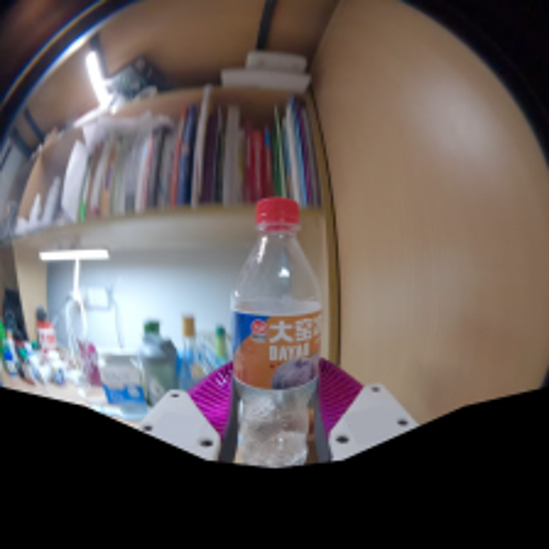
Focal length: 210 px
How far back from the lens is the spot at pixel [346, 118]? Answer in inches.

approximately 11.2 inches

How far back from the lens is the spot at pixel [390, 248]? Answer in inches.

approximately 9.0 inches

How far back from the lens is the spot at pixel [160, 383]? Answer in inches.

approximately 14.7 inches

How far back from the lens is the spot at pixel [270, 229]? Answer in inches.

approximately 4.3 inches

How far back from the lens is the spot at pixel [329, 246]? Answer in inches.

approximately 14.5 inches

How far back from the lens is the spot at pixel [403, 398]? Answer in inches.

approximately 7.2 inches

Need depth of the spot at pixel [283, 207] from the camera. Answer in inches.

approximately 4.2 inches

